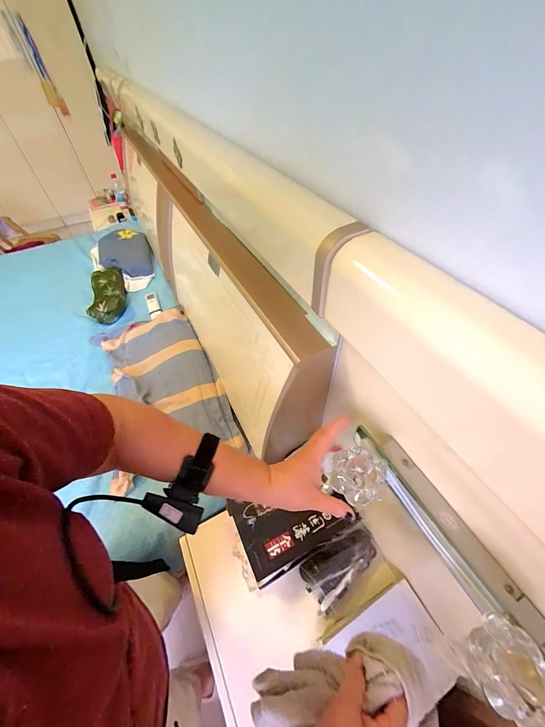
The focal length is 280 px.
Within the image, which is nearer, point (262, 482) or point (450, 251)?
point (262, 482)

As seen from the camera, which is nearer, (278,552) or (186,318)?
(278,552)

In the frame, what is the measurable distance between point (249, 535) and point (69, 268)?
1.677 meters

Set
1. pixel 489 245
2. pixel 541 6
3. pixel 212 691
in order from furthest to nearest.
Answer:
pixel 212 691
pixel 489 245
pixel 541 6

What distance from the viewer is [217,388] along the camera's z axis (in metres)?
0.883

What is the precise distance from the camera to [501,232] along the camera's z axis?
0.479m

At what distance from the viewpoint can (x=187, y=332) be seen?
1069mm

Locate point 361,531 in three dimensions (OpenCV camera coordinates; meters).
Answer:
(0.213, 0.401, 0.671)

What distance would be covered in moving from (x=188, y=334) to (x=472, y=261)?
34.88 inches

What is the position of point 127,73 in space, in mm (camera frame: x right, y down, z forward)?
(-534, -1068, 1036)

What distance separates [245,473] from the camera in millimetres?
344

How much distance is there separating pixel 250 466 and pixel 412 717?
1.810 feet

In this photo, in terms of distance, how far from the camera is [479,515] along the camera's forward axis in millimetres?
343

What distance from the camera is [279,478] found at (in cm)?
35.2

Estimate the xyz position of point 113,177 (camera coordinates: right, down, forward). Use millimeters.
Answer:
(-1120, -1308, 1980)

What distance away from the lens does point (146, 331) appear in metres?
1.060

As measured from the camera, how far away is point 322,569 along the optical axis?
618 millimetres

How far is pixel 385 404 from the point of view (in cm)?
43.7

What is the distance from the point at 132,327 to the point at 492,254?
111.5cm

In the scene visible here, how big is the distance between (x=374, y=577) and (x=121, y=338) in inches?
42.74

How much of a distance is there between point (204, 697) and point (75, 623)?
103.2cm

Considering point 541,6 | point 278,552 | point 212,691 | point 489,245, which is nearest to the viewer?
point 541,6

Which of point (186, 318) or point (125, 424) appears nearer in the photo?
point (125, 424)
